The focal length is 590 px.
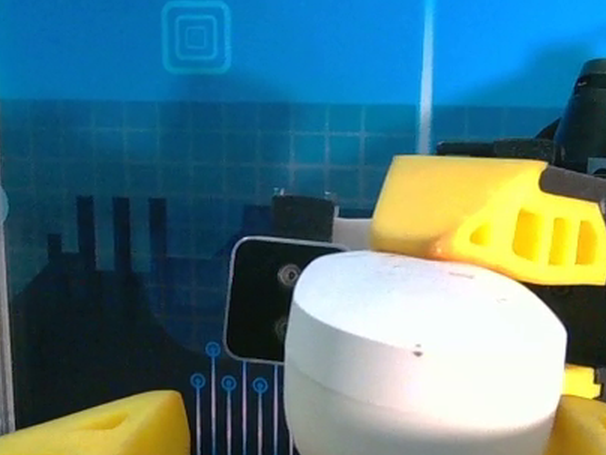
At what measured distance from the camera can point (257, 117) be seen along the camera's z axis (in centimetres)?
62.8

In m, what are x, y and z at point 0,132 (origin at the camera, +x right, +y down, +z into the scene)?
(-0.341, -0.108, 0.686)

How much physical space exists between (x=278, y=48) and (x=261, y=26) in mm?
29

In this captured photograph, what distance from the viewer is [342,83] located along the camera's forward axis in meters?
0.604

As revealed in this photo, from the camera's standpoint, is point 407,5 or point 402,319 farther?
point 407,5

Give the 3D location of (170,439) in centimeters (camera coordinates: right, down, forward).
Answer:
(-2.0, 3.1, 8.9)

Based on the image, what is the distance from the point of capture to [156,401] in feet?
0.290

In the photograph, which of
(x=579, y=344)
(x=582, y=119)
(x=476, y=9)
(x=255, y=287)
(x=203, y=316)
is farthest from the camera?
(x=203, y=316)

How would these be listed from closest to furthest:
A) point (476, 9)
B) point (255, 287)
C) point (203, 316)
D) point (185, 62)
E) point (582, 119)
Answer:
point (255, 287)
point (582, 119)
point (476, 9)
point (185, 62)
point (203, 316)

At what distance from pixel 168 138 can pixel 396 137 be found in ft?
0.815

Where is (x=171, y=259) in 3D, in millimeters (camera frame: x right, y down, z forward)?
(-146, 35, 671)

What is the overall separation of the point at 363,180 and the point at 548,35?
0.236m

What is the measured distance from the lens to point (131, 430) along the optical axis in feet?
0.255

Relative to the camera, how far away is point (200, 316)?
0.675m

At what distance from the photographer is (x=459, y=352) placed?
6.9 cm

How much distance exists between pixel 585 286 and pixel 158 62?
57.7 centimetres

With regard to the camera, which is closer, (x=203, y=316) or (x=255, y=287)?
(x=255, y=287)

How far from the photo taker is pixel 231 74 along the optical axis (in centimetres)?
62.6

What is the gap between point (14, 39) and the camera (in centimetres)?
66.6

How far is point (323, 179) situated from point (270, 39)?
156 millimetres

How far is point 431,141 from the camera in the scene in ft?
1.954

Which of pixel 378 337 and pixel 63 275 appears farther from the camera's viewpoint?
pixel 63 275

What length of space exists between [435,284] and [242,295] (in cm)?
12.0
